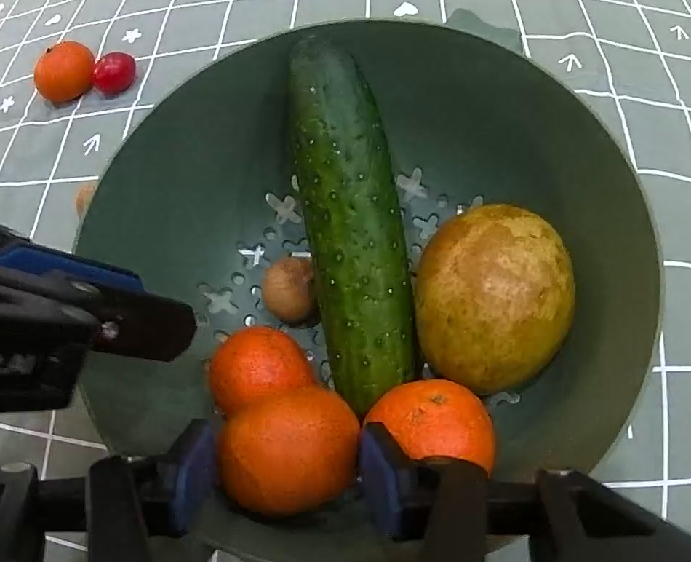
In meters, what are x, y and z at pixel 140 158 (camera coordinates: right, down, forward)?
(-0.078, -0.048, 0.196)

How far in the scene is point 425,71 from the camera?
20.7 cm

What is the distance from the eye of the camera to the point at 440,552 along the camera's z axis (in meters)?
0.066

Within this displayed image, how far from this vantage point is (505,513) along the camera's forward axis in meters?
0.087

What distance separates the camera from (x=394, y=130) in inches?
8.93

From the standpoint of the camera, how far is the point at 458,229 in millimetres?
188

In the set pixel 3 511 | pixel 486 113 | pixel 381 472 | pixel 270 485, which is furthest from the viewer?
pixel 486 113

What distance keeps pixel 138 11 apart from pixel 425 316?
0.325 meters

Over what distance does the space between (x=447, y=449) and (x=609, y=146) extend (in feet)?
0.379

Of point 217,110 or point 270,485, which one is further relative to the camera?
point 217,110

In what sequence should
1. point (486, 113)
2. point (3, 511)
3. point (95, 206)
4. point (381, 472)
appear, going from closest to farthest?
point (3, 511) < point (381, 472) < point (95, 206) < point (486, 113)

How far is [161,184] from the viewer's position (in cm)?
20.8

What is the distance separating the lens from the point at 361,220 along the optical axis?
0.632 feet

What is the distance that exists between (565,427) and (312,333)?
11.7cm

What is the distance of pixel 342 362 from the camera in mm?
198

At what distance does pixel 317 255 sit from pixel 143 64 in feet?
0.729

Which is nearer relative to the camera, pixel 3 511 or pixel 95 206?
pixel 3 511

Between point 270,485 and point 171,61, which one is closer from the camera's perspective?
point 270,485

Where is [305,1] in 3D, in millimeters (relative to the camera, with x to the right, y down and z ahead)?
(-23, -186, 328)

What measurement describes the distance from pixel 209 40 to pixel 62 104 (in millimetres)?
110

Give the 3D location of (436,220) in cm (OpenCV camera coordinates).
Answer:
(4.0, -2.6, 23.5)

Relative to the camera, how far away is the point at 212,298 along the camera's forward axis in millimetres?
249

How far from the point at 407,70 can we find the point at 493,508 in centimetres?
17.3
